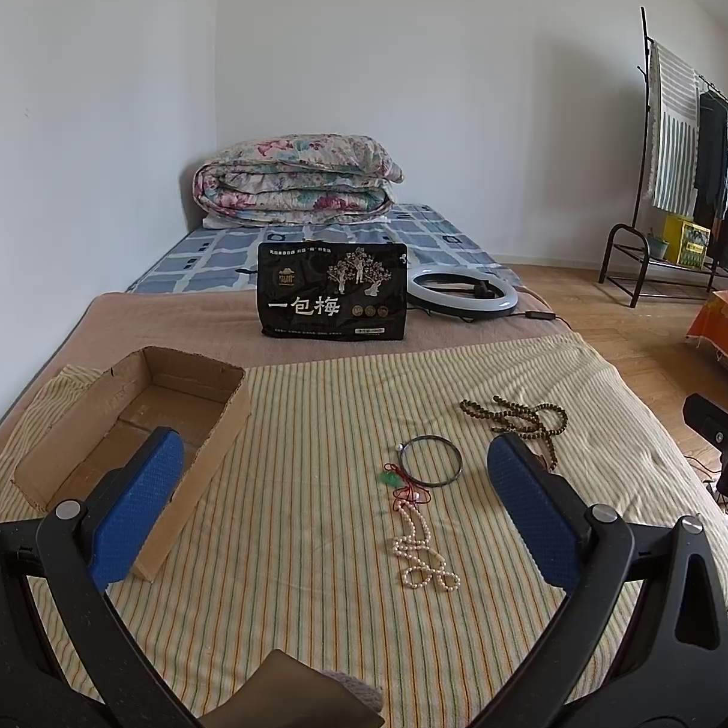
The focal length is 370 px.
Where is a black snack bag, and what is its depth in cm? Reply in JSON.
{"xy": [315, 288], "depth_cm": 57.7}
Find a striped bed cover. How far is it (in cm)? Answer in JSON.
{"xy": [282, 559], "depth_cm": 27.4}
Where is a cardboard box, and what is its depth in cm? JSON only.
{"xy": [158, 386], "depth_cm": 46.0}
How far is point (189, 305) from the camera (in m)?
0.696
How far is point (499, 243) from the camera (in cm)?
186.7
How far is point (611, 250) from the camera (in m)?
1.626
